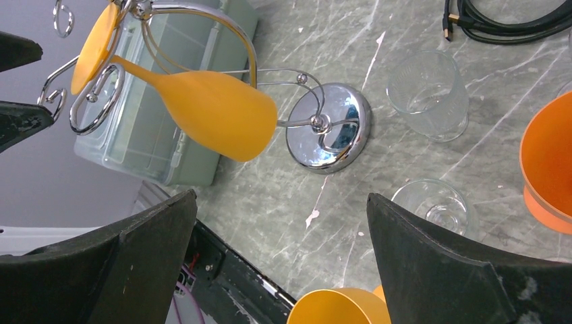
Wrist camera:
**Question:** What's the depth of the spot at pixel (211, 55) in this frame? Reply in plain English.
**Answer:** Estimated at 54.0 cm.

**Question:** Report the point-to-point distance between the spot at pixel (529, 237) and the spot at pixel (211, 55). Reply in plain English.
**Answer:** Straight line: 53.5 cm.

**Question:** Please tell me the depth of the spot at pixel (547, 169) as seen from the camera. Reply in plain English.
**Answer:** Estimated at 18.6 cm.

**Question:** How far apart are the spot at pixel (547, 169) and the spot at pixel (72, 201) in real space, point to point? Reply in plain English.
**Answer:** 84.4 cm

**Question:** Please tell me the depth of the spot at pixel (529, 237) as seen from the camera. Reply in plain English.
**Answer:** Somewhere near 29.3 cm.

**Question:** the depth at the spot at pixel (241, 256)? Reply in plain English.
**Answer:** 52.5 cm, roughly.

